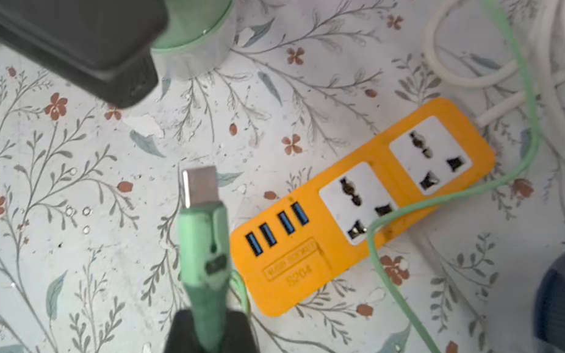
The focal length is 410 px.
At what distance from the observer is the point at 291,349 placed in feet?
0.882

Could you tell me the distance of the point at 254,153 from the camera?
0.286 m

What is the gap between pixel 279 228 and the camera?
0.820 feet

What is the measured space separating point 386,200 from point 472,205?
67 mm

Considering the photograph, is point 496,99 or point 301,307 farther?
point 496,99

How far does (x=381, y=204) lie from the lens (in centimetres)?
25.5

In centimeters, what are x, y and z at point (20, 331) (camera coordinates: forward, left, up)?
(26.1, 17.2, -9.4)

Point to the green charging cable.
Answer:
(204, 252)

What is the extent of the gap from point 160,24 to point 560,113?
0.941 feet

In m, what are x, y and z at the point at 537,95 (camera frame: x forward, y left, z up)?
(0.299, -0.164, 0.053)

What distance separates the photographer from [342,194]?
0.254 meters

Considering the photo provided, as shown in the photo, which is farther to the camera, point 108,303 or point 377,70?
point 377,70

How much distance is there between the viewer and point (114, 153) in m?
0.281

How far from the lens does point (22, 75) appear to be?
0.288 meters

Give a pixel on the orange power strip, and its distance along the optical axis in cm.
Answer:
(357, 208), 25.3 cm

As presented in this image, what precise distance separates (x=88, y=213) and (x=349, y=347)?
18.4cm

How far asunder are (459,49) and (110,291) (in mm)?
285

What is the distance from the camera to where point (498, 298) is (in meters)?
0.279
